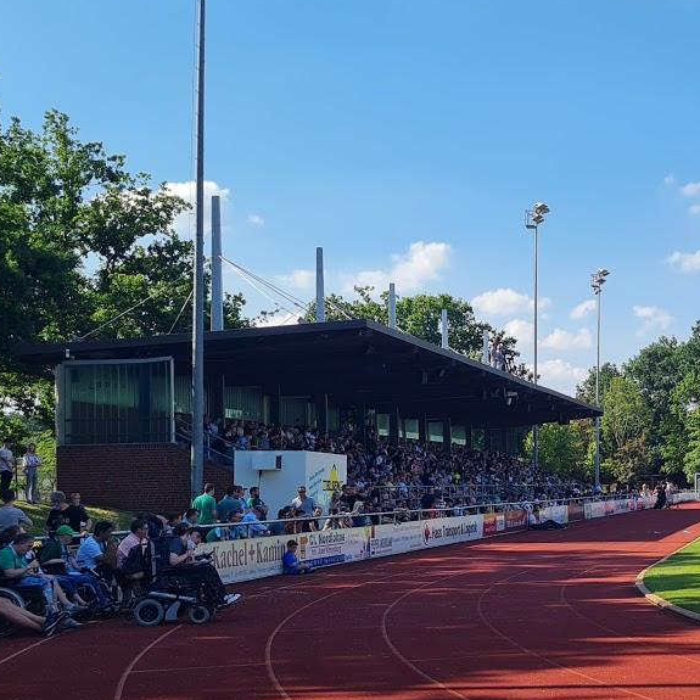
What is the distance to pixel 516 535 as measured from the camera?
40.2 m

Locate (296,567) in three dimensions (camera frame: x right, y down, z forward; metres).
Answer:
(-1.21, 4.95, 24.55)

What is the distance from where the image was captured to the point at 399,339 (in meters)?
34.3

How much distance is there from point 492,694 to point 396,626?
530cm

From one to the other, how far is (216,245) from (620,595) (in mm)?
19415

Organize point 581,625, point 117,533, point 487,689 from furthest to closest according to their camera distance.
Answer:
point 117,533 → point 581,625 → point 487,689

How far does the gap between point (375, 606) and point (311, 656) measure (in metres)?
5.41

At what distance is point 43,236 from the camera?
44528 millimetres

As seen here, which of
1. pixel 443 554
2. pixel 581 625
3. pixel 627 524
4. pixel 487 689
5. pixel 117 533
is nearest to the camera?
pixel 487 689

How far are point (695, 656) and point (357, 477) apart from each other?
27.2m

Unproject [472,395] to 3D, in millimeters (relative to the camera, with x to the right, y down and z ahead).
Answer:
(5857, 2155, 51678)

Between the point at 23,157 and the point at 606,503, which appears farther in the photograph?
the point at 606,503

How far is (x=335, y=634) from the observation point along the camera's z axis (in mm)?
14934

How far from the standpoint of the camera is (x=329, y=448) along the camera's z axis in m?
40.7

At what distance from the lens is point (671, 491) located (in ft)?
258

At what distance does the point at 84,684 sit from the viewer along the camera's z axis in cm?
1122

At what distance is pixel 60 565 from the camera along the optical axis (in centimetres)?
1669

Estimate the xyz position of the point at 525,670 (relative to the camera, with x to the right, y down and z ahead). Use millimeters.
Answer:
(1952, 3566, 11951)

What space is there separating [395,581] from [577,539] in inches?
616

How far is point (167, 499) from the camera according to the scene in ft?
109

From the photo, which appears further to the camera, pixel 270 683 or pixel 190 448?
pixel 190 448

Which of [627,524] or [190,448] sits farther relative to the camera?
[627,524]

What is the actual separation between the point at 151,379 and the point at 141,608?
19.1m
